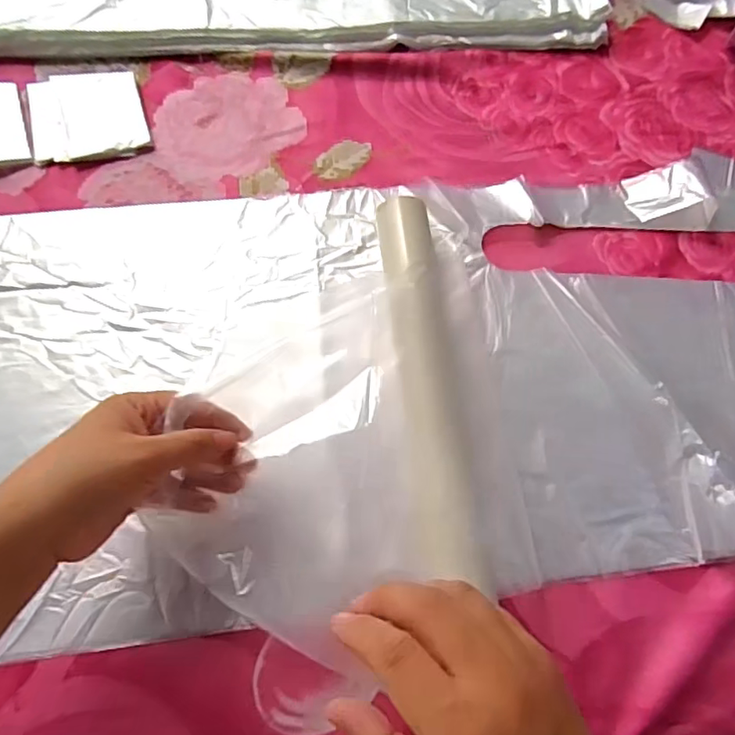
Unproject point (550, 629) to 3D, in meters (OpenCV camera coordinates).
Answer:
(0.110, 0.157, 0.326)

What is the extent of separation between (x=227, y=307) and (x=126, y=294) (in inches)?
3.05

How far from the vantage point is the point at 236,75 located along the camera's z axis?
0.483m

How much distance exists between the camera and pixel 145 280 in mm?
415

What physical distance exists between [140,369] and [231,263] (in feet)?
0.324

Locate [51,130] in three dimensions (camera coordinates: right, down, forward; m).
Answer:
(-0.250, -0.189, 0.449)

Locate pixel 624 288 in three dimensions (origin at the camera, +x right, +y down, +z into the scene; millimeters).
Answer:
(197, -61, 408)

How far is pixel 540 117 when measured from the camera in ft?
1.538

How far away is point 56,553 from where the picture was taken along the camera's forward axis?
26.9 centimetres

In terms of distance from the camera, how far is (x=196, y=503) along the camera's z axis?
32.2cm

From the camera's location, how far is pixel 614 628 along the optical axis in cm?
32.5

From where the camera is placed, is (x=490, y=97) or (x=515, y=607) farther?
(x=490, y=97)

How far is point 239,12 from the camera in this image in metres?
0.490

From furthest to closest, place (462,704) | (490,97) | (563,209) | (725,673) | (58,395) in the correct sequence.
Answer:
(490,97)
(563,209)
(58,395)
(725,673)
(462,704)

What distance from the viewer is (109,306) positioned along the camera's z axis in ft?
1.340

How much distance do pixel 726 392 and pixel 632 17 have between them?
375mm

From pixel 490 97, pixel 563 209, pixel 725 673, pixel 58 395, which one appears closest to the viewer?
pixel 725 673

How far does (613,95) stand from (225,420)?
438mm

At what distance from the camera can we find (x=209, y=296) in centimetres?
40.4

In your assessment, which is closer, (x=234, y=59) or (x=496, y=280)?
(x=496, y=280)

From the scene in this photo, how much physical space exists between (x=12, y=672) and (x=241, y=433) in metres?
0.185

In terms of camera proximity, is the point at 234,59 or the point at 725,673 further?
the point at 234,59

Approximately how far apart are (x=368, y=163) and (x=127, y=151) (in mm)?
193
